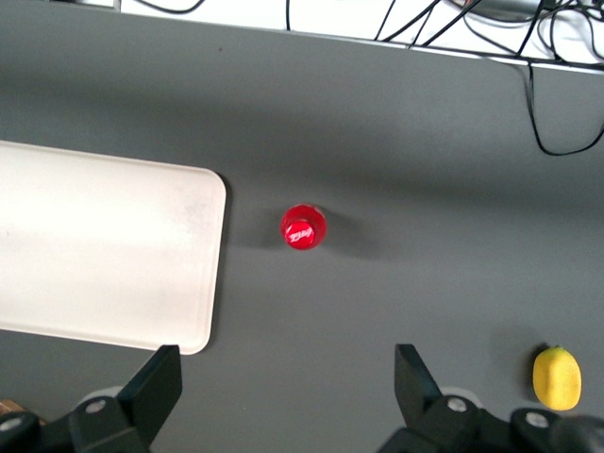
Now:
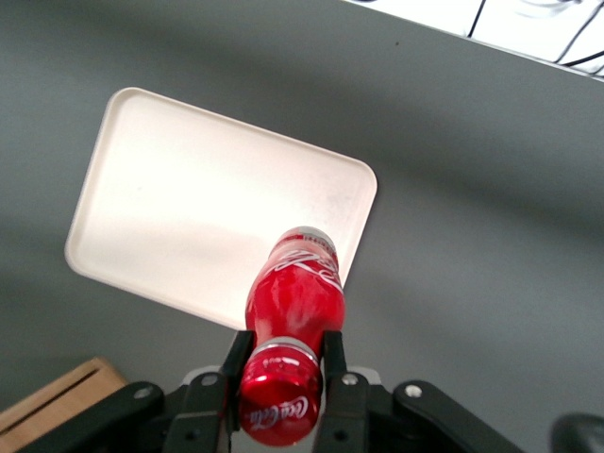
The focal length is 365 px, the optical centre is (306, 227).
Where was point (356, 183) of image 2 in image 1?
[208, 190]
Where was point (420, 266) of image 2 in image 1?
[285, 256]
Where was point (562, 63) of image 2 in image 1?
[381, 39]
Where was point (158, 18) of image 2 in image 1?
out of view
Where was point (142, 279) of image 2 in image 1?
[30, 317]
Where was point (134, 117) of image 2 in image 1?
out of view
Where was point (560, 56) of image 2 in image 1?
[378, 32]
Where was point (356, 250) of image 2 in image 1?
[219, 252]
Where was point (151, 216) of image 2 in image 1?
[25, 257]
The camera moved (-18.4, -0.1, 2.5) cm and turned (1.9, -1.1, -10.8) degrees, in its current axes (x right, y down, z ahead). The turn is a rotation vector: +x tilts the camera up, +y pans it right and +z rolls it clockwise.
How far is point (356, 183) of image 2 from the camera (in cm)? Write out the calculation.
Match in image 1: (208, 190)
Lens distortion: small
With the camera's turn undone = (208, 190) rotated by (-1.9, 1.1, 10.8) degrees = (223, 185)
Shift in x = 223 - 356 = -133 px
Pixels from centre = 223 - 306 = -83 px
Depth = (focal length × move right - pixels from centre × move ahead) / shift = (365 × (-18.4) - (-83) × 2.5) / (-133) = (-6716 - (-207.5)) / (-133) = -6508.5 / (-133) = 48.9 cm
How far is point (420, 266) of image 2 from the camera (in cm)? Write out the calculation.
Match in image 1: (285, 256)
Lens distortion: small
With the camera's turn undone = (285, 256) rotated by (-1.9, 1.1, 10.8) degrees = (286, 264)
Shift in x = 286 - 420 = -134 px
Pixels from centre = 286 - 306 = -20 px
Depth = (focal length × move right - pixels from centre × move ahead) / shift = (365 × (-18.4) - (-20) × 2.5) / (-134) = (-6716 - (-50)) / (-134) = -6666 / (-134) = 49.7 cm
